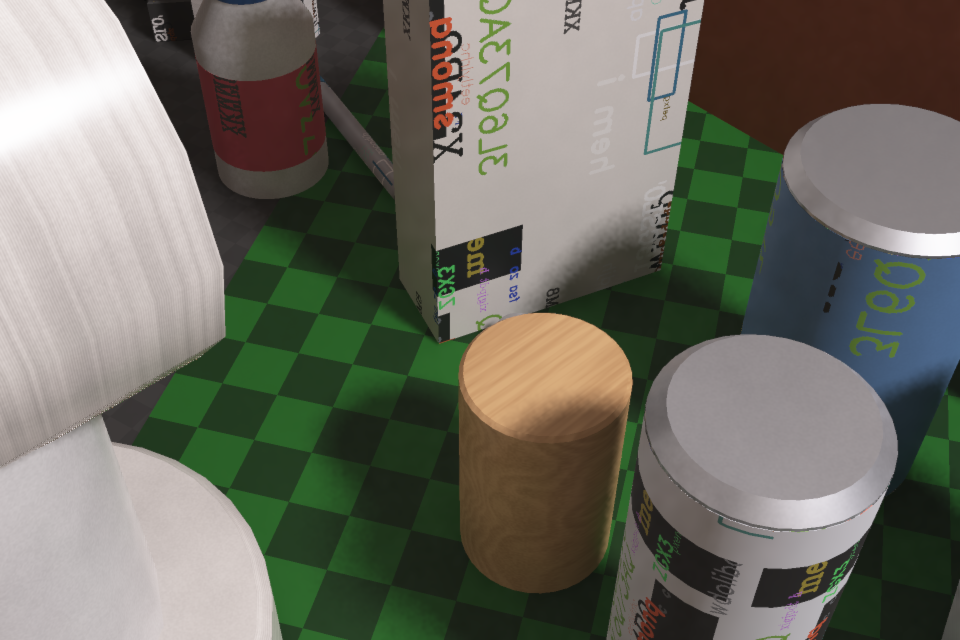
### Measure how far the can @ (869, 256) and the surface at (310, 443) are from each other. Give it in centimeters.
20.0 centimeters

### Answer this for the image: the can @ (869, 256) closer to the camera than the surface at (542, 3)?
Yes

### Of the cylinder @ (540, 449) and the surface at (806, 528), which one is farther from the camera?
The cylinder @ (540, 449)

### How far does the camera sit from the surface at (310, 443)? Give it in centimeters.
40.8 centimeters

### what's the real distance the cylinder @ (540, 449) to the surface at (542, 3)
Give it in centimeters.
13.8 centimeters

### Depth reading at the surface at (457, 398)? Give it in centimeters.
42.3 centimeters

